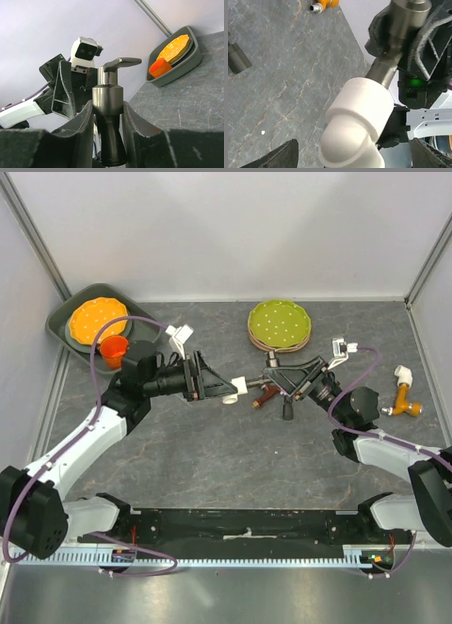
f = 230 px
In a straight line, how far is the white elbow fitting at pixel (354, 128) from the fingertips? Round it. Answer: Approximately 1 inch.
